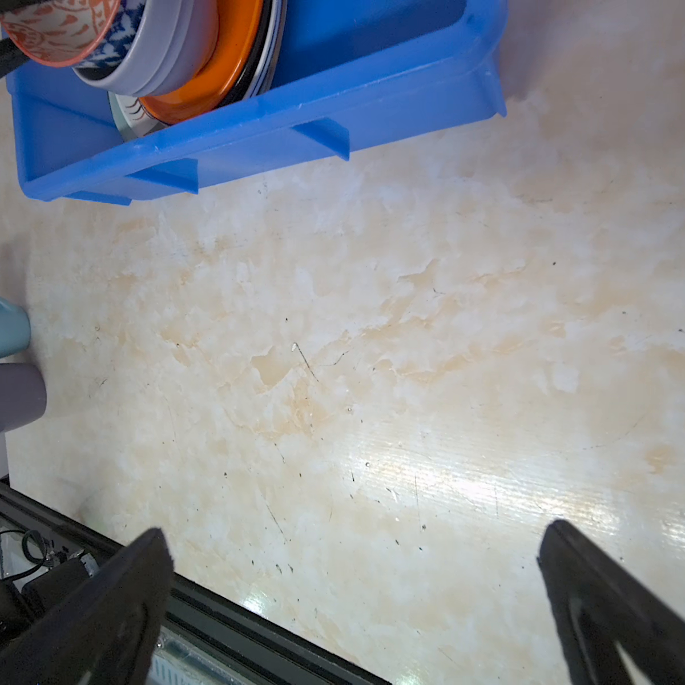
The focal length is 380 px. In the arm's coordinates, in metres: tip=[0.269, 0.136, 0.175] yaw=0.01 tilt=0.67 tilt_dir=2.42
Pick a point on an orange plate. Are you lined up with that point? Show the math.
Orange plate: at (201, 93)
Going straight down, the gripper lands at: (486, 402)
Offset right in the image ≈ -0.189 m
Offset up in the image ≈ 0.198 m
Image right, in the arm's axes = (cos(yaw), sin(yaw)) = (cos(0.01), sin(0.01)) = (1.000, 0.010)
Image up, in the arm's axes = (-sin(yaw), cos(yaw)) = (-0.010, 1.000)
Move = offset right × image right + offset up × image up = -0.189 × (1.000, 0.010) + 0.198 × (-0.010, 1.000) = (-0.191, 0.196) m
Target = tip + move = (0.269, 0.136) + (-0.191, 0.196) = (0.078, 0.332) m
Length of the move = √((-0.191)² + 0.196²) = 0.274 m
Lined up (within 0.02 m)? 0.274 ≥ 0.02, so no
